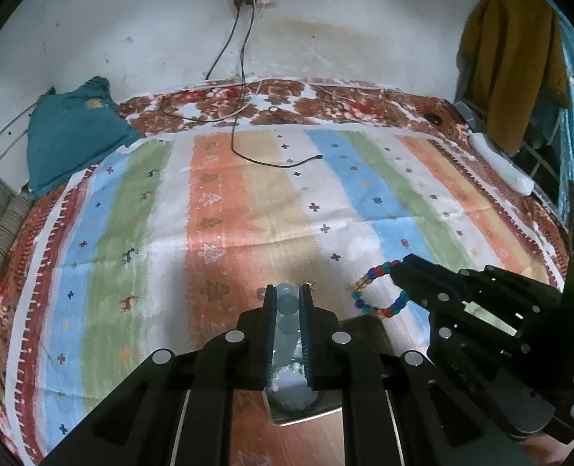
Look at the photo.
depth excess of the spot at pixel column 275, row 194 over the spot at pixel column 457, row 351 = 375 millimeters
real distance the spot at pixel column 449, row 240 to the spot at pixel column 299, row 222 = 321 millimeters
depth at the spot at pixel column 325, row 270 = 349 millimeters
true distance the spot at pixel column 275, row 194 to the spot at pixel column 457, row 351 = 408 millimeters
the spot at pixel column 439, row 229 depth from viewpoint = 429 millimeters
range to the spot at pixel column 215, row 305 = 289 millimeters
3D dist the spot at pixel column 325, row 270 to the spot at pixel column 439, row 229 = 287 millimeters
